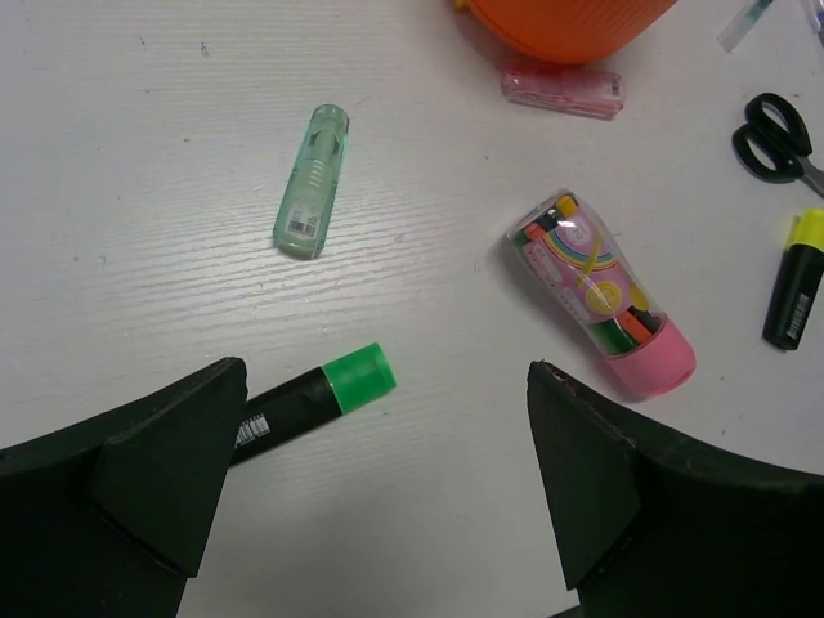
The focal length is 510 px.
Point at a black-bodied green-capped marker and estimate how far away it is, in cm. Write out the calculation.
Pixel: (299, 406)
Edges: (292, 379), (317, 428)
Span in pixels = sqrt((317 - 292)^2 + (428 - 379)^2) = 55 px
Real span ≈ 2.7 cm
Distance = focal length * real span / span in pixels = 510 * 2.7 / 55 = 25.0 cm
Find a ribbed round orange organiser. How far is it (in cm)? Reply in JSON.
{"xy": [554, 31], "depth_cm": 27.7}
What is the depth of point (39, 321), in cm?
23.4
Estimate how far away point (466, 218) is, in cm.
29.9
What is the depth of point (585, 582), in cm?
10.1
